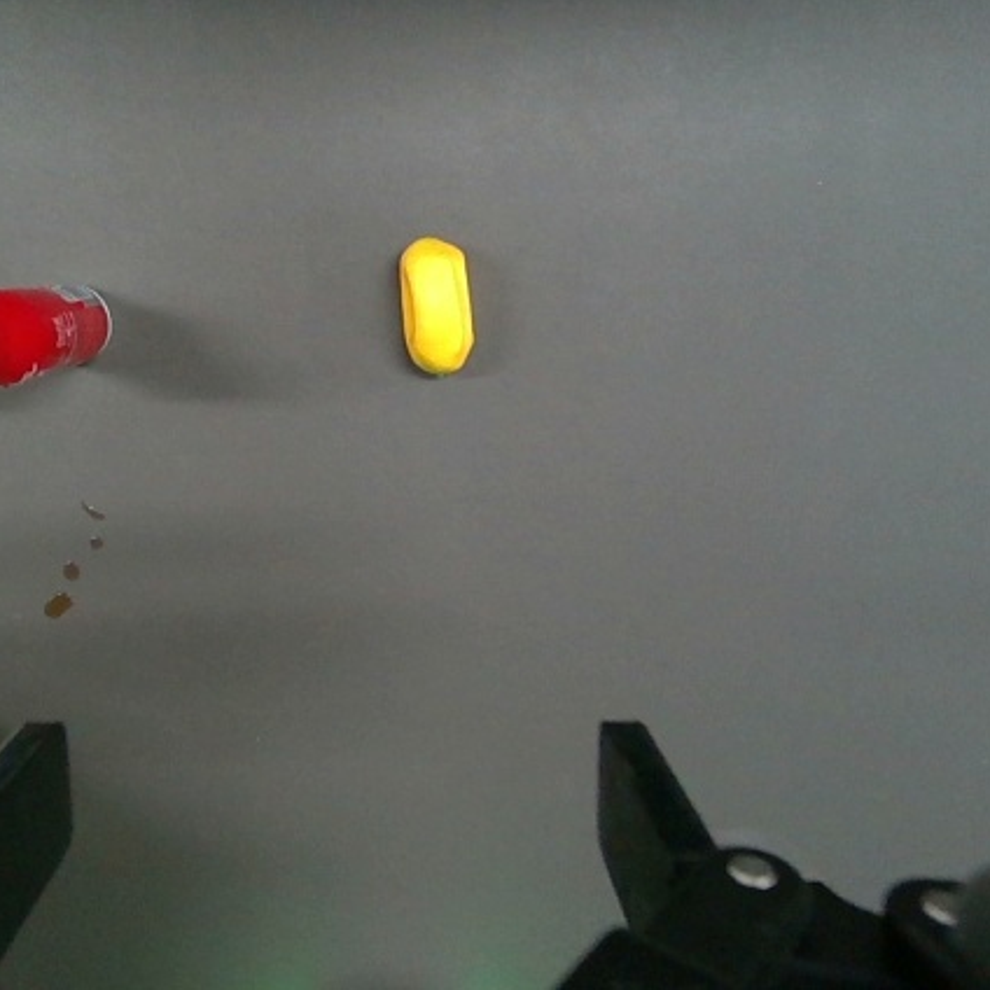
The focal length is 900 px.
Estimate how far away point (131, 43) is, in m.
0.552
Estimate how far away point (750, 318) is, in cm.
57.6
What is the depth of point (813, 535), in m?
0.602
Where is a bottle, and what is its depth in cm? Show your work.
Position in the image: (3, 337)
Opposite edges: (0, 289), (6, 383)
Size in pixels = √((6 - 0)² + (383 - 289)²) = 94 px
True size ≈ 5.1 cm
Depth = focal length × true size / size in pixels = 900 × 5.1 / 94 = 48.8 cm
